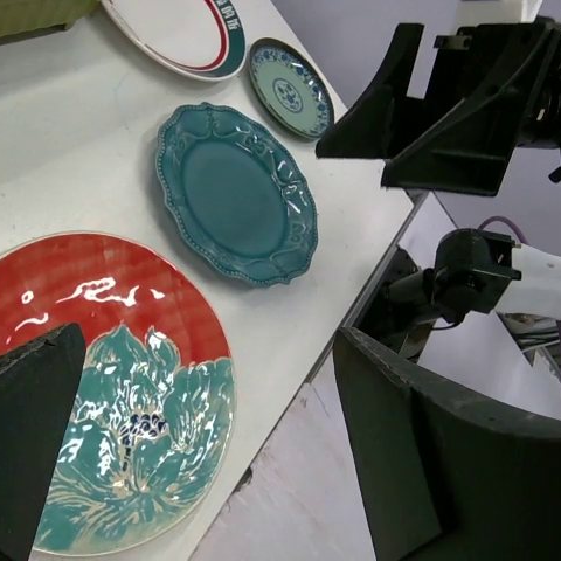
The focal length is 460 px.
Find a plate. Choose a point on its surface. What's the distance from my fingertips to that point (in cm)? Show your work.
Where the fingertips would meet: pixel (206, 336), depth ~ 14.9 cm
Plate: pixel (150, 427), depth ~ 33.5 cm
Forward = object depth - fingertip depth = 33.5 - 14.9 = 18.6 cm
Right of the fingertips ~ -4.8 cm
Down from the fingertips ~ 8.7 cm
Straight-line distance = sqrt(forward**2 + right**2 + down**2) = sqrt(18.6**2 + (-4.8)**2 + 8.7**2) = 21.1 cm
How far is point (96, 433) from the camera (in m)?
0.313
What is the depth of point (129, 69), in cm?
45.7
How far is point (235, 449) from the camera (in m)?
0.387
